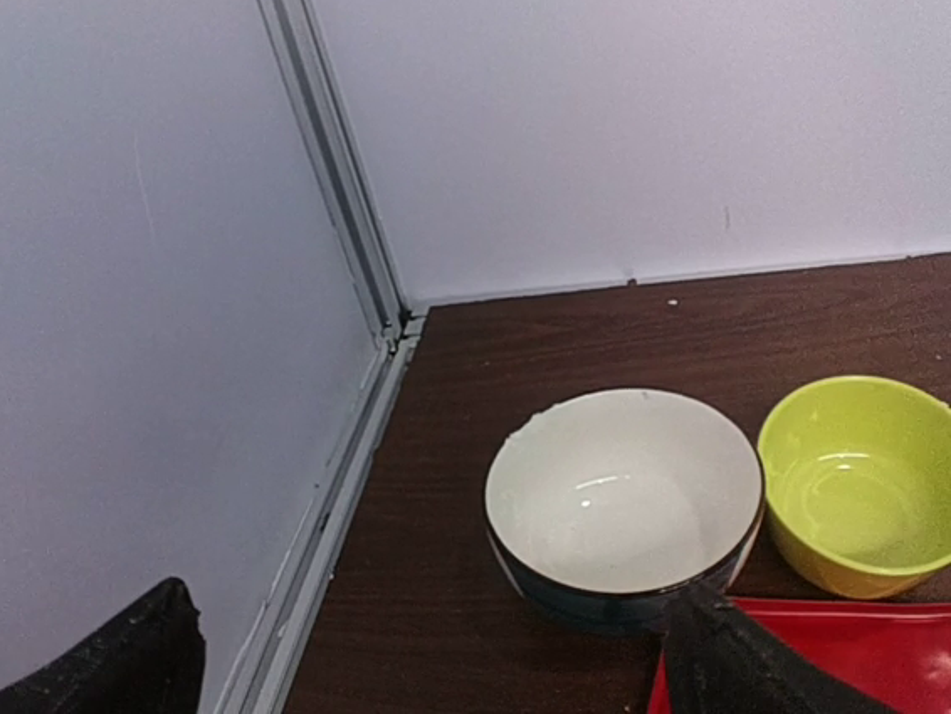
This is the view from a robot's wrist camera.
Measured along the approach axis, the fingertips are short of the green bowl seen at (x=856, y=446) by 12 cm.
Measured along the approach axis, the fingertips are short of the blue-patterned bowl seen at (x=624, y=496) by 13 cm.
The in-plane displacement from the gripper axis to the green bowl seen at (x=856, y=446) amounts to 22 cm to the right and 6 cm down.
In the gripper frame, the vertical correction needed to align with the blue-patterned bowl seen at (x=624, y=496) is 9 cm down.
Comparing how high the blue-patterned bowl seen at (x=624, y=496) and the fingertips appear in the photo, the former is higher.
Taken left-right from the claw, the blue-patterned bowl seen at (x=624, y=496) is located 9 cm to the right.
